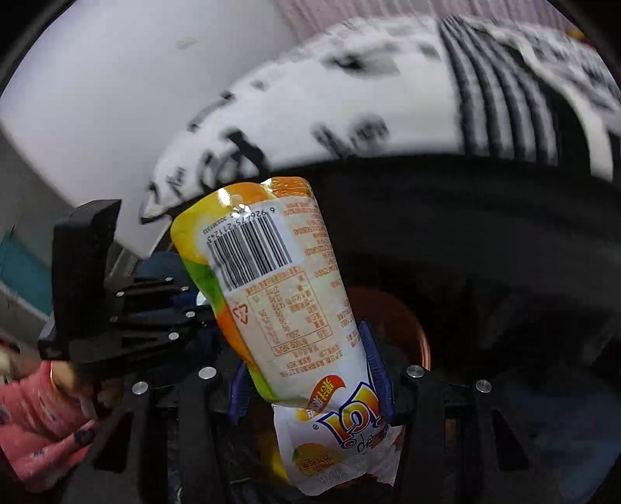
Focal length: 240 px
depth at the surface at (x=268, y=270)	7.4cm
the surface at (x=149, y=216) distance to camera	37.1cm
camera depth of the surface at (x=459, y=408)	6.0cm
